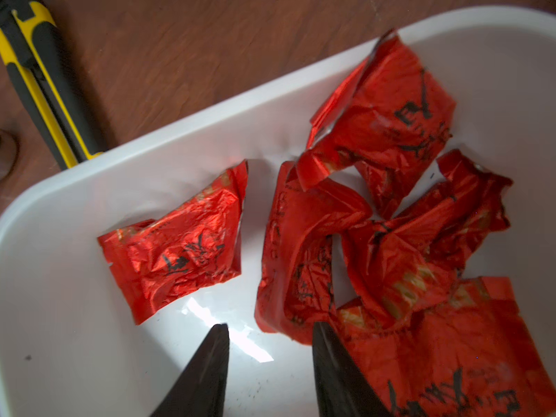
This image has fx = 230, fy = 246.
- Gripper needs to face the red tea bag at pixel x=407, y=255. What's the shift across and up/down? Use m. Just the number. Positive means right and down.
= 0.066, -0.015
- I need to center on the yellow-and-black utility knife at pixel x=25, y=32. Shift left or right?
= left
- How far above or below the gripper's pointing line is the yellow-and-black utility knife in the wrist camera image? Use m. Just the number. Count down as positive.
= -0.114
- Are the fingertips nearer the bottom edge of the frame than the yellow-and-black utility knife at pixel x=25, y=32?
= yes
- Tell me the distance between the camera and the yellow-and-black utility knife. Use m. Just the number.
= 0.151
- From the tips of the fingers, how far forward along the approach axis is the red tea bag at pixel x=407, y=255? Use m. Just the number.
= 0.032
